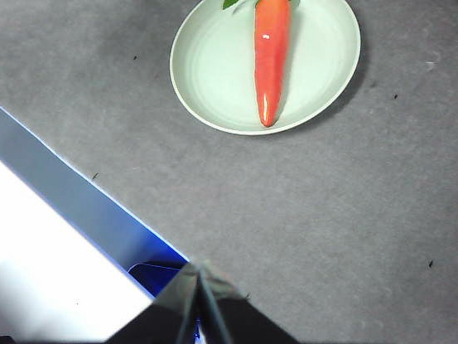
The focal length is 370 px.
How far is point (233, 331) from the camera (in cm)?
8.4
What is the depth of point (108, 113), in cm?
44.8
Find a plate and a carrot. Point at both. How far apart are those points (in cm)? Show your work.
Plate: at (214, 70), depth ≈ 42.5 cm
Carrot: at (270, 57), depth ≈ 38.0 cm
Offset across the image ≈ 5.5 cm
Depth offset = 42.5 - 38.0 = 4.5 cm
Straight-line distance = sqrt(offset across the image^2 + depth offset^2) = sqrt(5.5^2 + 4.5^2) = 7.1 cm
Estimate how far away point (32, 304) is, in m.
0.390
